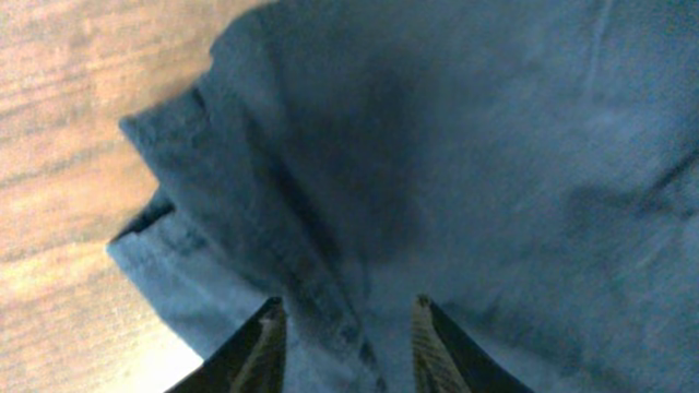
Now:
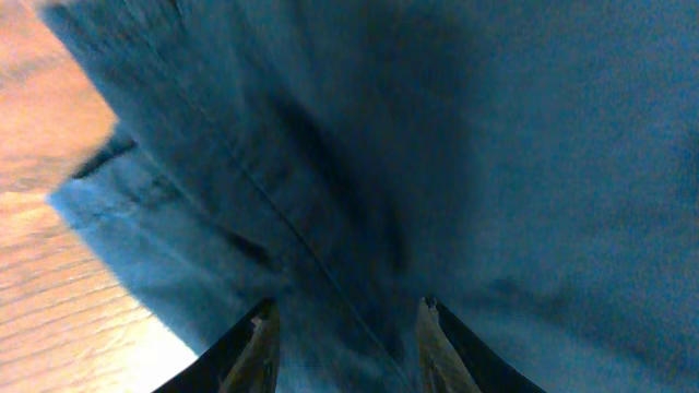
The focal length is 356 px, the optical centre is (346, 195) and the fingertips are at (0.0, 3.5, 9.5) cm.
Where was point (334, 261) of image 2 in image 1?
[318, 290]
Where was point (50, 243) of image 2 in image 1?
[101, 282]
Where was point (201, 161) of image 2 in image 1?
[222, 218]
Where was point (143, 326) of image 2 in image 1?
[171, 347]
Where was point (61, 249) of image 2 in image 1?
[109, 287]
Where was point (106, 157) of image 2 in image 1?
[152, 216]
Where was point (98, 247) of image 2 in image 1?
[142, 284]
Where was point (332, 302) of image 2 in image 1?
[317, 322]
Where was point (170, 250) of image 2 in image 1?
[196, 285]
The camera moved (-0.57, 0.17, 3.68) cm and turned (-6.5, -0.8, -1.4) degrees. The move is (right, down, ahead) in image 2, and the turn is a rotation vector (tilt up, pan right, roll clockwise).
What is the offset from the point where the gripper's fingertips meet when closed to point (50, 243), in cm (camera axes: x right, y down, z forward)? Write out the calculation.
Match in image 1: (101, 282)
Lens distortion: small
Corrected for the turn = (101, 282) rotated by (6.5, 0.8, 1.4) degrees = (111, 234)
Parallax in x = 111 - 50 = 61 px
Pixels from centre = 111 - 346 = -235 px
Depth = (focal length * move right - pixels from centre * move ahead) / parallax = (356 * (-0.57) - (-235) * 3.68) / 61 = (-202.92 - (-864.8)) / 61 = 661.88 / 61 = 10.9 cm
Right of the camera = (x - centre x) * depth / focal length = (50 - 346) * 10.9 / 356 = -9.1 cm
Down from the camera = (y - centre y) * depth / focal length = (243 - 195) * 10.9 / 356 = 1.5 cm
Offset = (right, down, depth) - fingertips = (-9.1, 1.5, 10.9) - (0.0, 3.5, 9.5) = (-9.1, -2.0, 1.4) cm
Between the fingers? no
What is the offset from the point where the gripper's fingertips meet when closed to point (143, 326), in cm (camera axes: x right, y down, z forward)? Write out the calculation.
Match in image 1: (171, 347)
Lens distortion: small
Corrected for the turn = (171, 347) rotated by (6.5, 0.8, 1.4) degrees = (181, 296)
Parallax in x = 181 - 143 = 38 px
Pixels from centre = 181 - 346 = -165 px
Depth = (focal length * move right - pixels from centre * move ahead) / parallax = (356 * (-0.57) - (-165) * 3.68) / 38 = (-202.92 - (-607.2)) / 38 = 404.28 / 38 = 10.6 cm
Right of the camera = (x - centre x) * depth / focal length = (143 - 346) * 10.6 / 356 = -6.0 cm
Down from the camera = (y - centre y) * depth / focal length = (326 - 195) * 10.6 / 356 = 3.9 cm
Offset = (right, down, depth) - fingertips = (-6.0, 3.9, 10.6) - (0.0, 3.5, 9.5) = (-6.0, 0.4, 1.1) cm
Between the fingers? no
